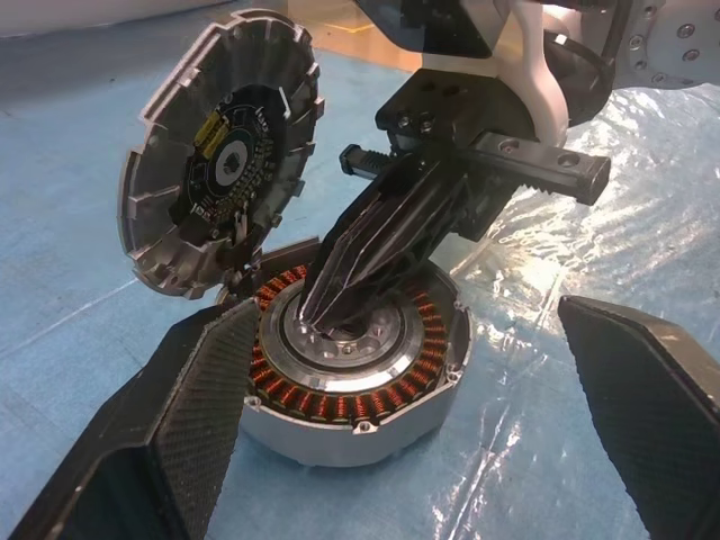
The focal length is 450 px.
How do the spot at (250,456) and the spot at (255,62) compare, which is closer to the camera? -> The spot at (255,62)
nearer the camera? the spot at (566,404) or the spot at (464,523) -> The spot at (464,523)
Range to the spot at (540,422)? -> ~0.172 metres
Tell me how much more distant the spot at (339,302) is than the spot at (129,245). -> ~0.040 metres
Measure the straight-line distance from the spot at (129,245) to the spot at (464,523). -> ~0.131 metres
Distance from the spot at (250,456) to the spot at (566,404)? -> ~0.125 metres
